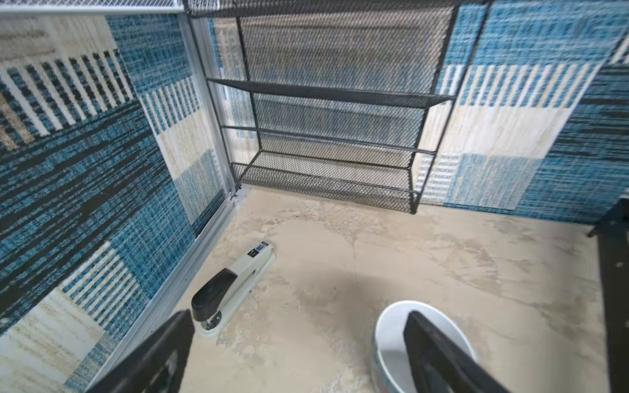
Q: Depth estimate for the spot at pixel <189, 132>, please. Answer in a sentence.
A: Its depth is about 42.8 cm.
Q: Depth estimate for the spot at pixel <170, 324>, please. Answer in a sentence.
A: Its depth is about 8.0 cm.
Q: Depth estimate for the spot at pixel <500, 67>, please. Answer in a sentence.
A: Its depth is about 38.0 cm.
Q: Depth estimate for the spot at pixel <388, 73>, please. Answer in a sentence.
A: Its depth is about 40.9 cm.
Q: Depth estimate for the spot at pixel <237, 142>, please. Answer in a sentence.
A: Its depth is about 53.4 cm.
